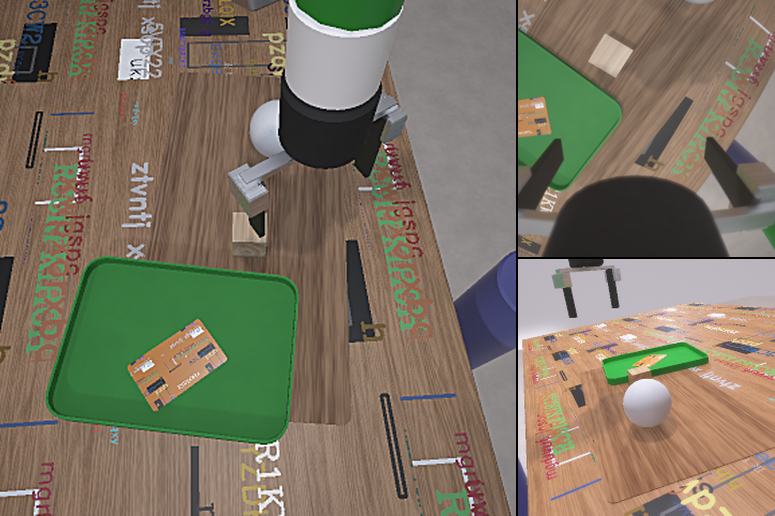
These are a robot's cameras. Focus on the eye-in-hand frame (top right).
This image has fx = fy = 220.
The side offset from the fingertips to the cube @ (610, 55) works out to 0.025 metres left.
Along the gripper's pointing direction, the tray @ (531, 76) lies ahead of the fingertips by 0.143 metres.
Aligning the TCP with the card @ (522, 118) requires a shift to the left.
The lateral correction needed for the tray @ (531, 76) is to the left.
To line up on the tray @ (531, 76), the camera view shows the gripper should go up.
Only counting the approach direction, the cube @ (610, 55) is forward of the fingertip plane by 0.114 metres.
